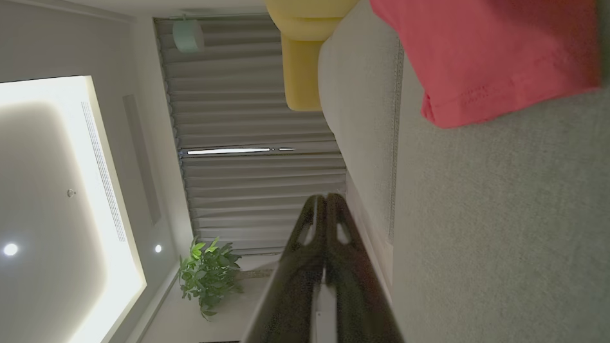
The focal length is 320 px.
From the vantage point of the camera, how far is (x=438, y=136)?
25.0 centimetres

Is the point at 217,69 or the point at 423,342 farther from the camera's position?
the point at 217,69

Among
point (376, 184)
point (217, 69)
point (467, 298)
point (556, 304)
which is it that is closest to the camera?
point (556, 304)

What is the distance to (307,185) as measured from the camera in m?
4.005

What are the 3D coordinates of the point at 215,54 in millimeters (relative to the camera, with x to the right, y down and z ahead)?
(-972, -1283, 3551)

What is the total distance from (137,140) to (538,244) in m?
3.904

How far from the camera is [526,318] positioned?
15.4 cm

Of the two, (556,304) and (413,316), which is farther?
(413,316)

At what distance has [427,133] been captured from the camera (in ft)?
0.899

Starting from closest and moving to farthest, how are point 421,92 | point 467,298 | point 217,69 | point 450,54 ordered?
point 450,54
point 467,298
point 421,92
point 217,69

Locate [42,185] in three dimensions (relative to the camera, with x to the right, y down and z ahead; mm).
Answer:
(-1763, 96, 2180)

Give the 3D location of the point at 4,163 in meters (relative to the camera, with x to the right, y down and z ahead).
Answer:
(-1.783, -0.050, 1.918)

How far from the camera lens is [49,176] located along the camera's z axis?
224.4 cm

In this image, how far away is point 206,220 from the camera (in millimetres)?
4183

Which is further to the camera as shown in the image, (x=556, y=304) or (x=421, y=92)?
(x=421, y=92)

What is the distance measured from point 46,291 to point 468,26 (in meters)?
2.690

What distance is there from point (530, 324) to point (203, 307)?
3667 millimetres

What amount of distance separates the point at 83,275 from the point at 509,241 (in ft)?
10.012

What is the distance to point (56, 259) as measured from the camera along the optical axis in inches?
86.62

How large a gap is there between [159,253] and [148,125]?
150.6 centimetres

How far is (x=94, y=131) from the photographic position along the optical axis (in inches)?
105.73

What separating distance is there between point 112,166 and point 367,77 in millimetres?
2874

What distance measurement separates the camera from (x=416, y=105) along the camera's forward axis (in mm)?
306
